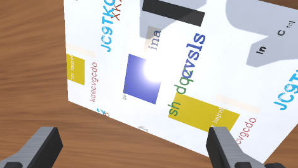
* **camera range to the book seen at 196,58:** 16 centimetres
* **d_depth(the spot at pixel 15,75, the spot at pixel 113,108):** 5 centimetres
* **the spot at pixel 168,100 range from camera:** 19 centimetres
